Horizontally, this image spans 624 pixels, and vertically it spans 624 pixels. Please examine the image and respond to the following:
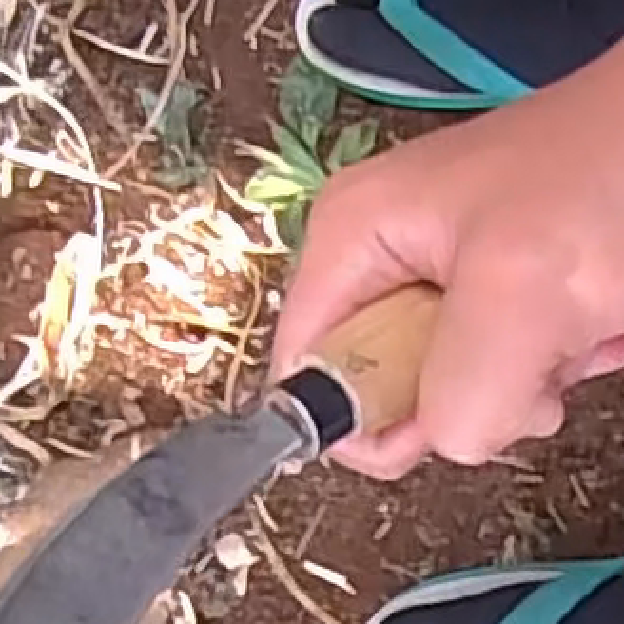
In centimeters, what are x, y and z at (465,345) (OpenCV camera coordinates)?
(3.0, 0.6, 24.1)

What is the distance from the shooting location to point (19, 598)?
0.710ft

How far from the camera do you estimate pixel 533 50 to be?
1.932ft

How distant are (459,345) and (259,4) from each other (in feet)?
1.587

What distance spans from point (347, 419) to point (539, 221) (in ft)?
0.183

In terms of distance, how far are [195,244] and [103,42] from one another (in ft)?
0.420

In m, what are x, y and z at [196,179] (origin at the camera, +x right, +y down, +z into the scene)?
(-0.061, -0.071, 0.663)

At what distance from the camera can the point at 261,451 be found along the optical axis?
0.809 feet

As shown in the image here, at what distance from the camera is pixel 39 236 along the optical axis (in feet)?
2.284

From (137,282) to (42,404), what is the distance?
8.0cm

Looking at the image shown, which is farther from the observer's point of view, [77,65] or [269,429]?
[77,65]

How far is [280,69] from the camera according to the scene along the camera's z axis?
0.668 metres

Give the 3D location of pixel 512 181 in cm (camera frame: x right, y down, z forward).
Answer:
(4.1, -2.6, 24.9)

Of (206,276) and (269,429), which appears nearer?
(269,429)

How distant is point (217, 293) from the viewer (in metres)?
0.666

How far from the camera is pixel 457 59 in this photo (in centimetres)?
62.2

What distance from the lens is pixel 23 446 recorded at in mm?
670

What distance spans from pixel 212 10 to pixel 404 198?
0.451 meters

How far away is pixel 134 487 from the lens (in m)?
0.236

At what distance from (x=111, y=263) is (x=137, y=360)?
55 millimetres
